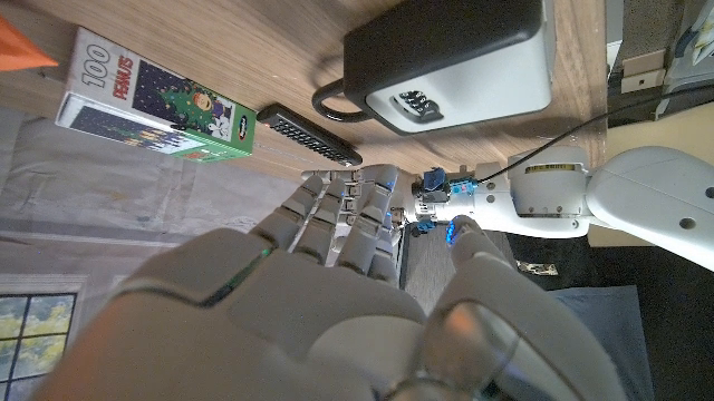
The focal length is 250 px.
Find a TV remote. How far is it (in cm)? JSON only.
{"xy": [307, 136], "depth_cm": 33.7}
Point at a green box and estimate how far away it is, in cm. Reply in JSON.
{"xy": [156, 100], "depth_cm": 24.1}
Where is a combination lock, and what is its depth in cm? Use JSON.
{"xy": [457, 61], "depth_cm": 13.5}
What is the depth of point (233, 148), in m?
0.30
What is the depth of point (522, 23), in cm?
11.3
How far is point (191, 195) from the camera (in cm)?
61.5
